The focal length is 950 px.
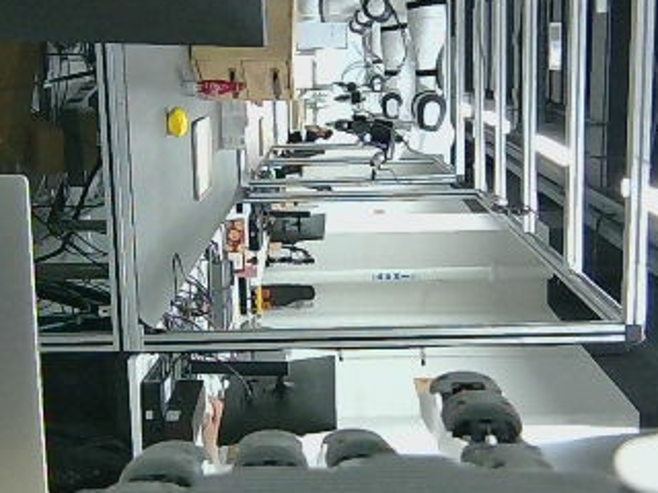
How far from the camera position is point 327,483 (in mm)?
106

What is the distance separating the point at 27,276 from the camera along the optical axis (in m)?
0.82

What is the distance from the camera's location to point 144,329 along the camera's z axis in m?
1.85

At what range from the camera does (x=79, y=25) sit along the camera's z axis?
745 millimetres

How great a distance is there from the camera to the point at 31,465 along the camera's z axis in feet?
2.85

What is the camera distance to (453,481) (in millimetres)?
108

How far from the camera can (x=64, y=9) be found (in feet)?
2.41

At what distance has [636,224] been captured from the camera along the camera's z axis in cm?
204.6

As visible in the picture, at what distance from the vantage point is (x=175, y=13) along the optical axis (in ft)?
2.39
